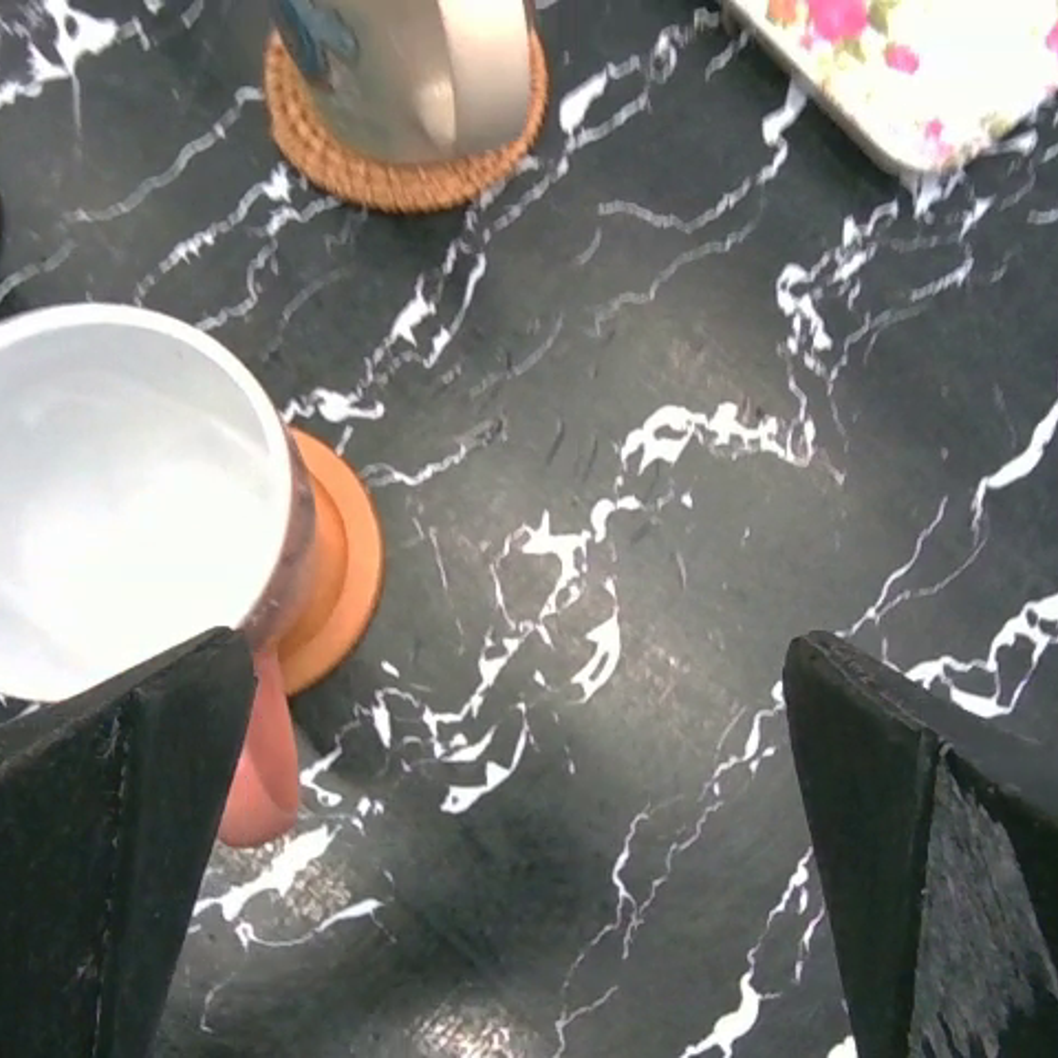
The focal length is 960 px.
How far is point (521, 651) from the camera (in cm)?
29.9
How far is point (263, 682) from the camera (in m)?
0.220
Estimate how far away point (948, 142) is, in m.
0.343
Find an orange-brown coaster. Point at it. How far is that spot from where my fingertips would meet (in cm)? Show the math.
Where the fingertips would meet: at (513, 652), depth ≈ 14.9 cm
Orange-brown coaster: at (318, 640), depth ≈ 28.7 cm
Forward = object depth - fingertip depth = 28.7 - 14.9 = 13.8 cm
Right of the fingertips ≈ -6.6 cm
Down from the fingertips ≈ 1.3 cm
Straight-line distance = √(forward² + right² + down²) = √(13.8² + (-6.6)² + 1.3²) = 15.4 cm
